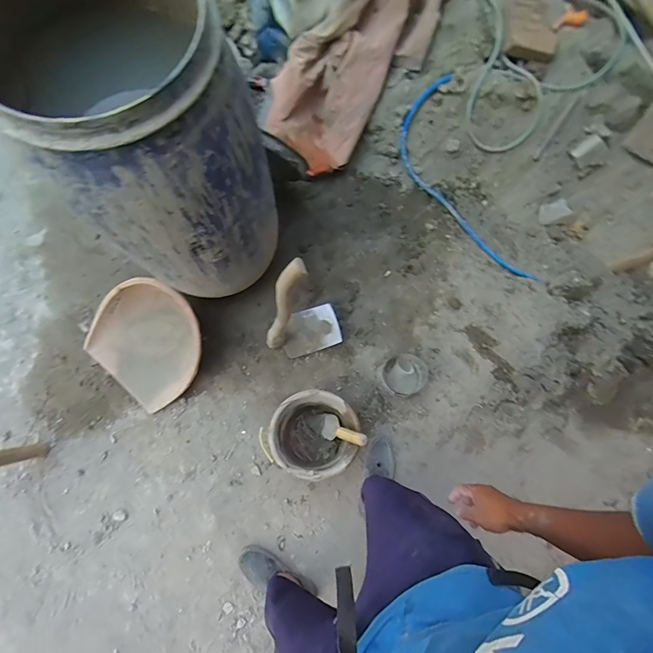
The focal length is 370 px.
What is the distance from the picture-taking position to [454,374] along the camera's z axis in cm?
141.8

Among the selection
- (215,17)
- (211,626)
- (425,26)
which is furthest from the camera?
(425,26)

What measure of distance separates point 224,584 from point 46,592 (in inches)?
22.86

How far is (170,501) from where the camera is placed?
131.7 cm

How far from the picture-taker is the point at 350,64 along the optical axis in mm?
1554

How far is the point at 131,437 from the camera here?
1.391 metres

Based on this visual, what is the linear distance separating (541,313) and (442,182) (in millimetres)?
728

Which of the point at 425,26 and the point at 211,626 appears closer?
the point at 211,626

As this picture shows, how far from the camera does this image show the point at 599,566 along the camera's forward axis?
0.261m

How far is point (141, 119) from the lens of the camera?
60.3 cm

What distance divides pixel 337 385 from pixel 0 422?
4.081 feet

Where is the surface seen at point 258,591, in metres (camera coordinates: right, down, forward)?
(-0.224, 0.867, 1.227)

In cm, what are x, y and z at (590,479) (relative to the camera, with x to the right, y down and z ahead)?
(95.4, 55.1, 135.2)

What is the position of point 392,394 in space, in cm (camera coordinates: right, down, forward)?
(24.6, 25.3, 140.2)

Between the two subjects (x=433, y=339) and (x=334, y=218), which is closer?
(x=433, y=339)

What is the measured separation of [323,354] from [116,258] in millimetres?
933

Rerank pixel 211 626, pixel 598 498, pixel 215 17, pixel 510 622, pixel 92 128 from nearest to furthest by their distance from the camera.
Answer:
pixel 510 622
pixel 92 128
pixel 215 17
pixel 211 626
pixel 598 498

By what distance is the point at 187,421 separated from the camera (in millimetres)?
1390

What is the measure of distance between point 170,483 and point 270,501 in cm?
36.1

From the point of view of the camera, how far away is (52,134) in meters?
0.589

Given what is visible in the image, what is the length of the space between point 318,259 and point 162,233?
2.775ft

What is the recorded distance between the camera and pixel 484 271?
157.1 centimetres

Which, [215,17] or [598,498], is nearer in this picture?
[215,17]
